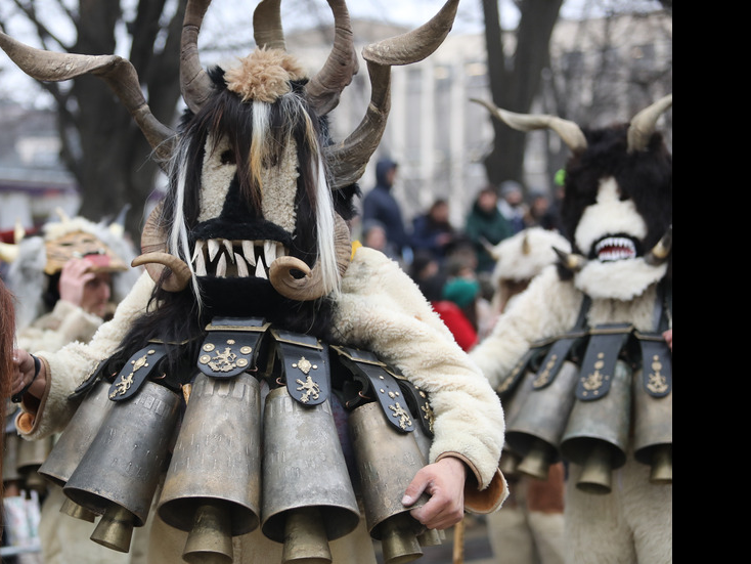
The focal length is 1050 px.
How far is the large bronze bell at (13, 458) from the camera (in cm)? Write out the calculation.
Opposite edges: (13, 433), (11, 481)
True span ~ 19.9 cm
Span in pixels = sqrt((13 - 11)**2 + (481 - 433)**2) = 48 px
Distance = focal length * true span / span in pixels = 1050 * 19.9 / 48 = 435.3 cm
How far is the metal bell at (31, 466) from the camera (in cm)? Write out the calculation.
Opposite edges: (47, 437), (40, 493)
True span ~ 23.2 cm
Span in pixels = sqrt((47 - 40)**2 + (493 - 437)**2) = 56 px
Distance = focal length * true span / span in pixels = 1050 * 23.2 / 56 = 435.0 cm
